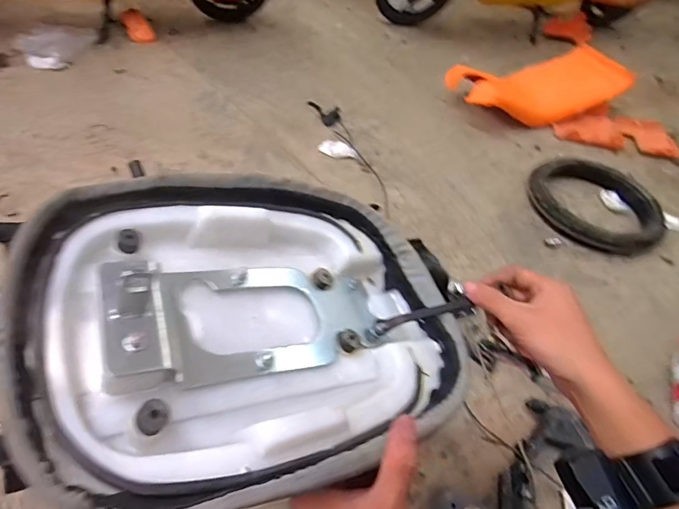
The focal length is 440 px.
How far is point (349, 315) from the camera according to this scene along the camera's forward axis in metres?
0.437

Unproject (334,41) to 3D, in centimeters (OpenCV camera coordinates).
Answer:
(-2.7, -91.8, 183.3)

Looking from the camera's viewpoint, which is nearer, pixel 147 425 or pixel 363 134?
pixel 147 425

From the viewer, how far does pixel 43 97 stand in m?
1.315

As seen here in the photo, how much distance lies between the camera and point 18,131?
47.54 inches

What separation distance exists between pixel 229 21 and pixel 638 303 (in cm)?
179.7

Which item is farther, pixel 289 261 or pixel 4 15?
pixel 4 15

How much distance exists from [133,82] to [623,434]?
1.611m

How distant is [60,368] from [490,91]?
1.591m

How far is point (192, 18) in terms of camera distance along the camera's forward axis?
69.63 inches

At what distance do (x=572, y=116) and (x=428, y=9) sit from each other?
31.87 inches

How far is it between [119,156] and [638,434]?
1296 millimetres

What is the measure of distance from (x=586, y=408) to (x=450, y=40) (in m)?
1.932

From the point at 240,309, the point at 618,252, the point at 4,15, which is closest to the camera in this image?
the point at 240,309

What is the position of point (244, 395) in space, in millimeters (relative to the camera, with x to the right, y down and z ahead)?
(-74, 106, 333)

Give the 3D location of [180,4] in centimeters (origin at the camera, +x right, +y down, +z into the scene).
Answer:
(-73.5, -115.7, 188.1)

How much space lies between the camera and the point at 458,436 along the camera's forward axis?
90.1 cm

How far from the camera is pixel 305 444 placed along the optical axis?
0.314 metres

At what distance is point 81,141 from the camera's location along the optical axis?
1.226 metres

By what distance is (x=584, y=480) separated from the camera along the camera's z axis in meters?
0.357

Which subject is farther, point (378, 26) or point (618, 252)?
point (378, 26)

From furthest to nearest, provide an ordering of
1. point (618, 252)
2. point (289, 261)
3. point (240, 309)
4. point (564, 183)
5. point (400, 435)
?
point (564, 183) → point (618, 252) → point (289, 261) → point (240, 309) → point (400, 435)

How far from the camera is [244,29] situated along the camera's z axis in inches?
71.63
